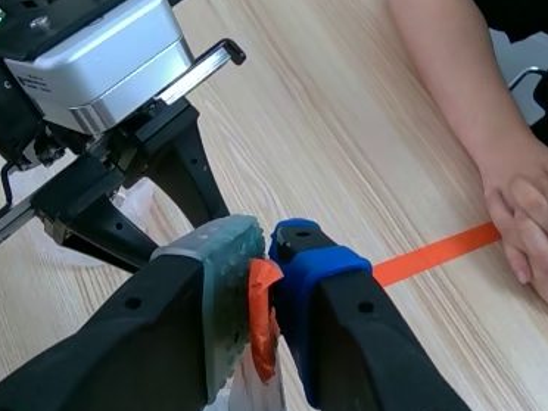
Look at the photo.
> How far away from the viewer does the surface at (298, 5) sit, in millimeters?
643 mm
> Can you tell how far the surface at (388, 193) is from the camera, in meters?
0.514 m
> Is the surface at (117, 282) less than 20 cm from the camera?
no
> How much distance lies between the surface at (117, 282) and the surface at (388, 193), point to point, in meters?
0.244 m
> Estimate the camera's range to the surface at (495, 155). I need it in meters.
0.525 m
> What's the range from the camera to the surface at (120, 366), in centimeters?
7.8 cm
